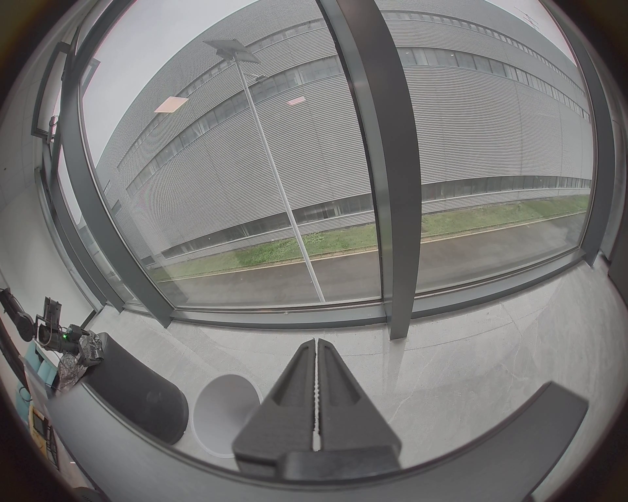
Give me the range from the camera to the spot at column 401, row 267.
Looks like 37.3 centimeters.
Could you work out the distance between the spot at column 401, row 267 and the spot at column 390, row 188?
Around 18.8 centimeters, point to point.
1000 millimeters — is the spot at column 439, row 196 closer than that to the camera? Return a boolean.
true
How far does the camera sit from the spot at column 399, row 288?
Maybe 40.7 centimeters.
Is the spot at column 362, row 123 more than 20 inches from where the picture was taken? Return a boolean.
false
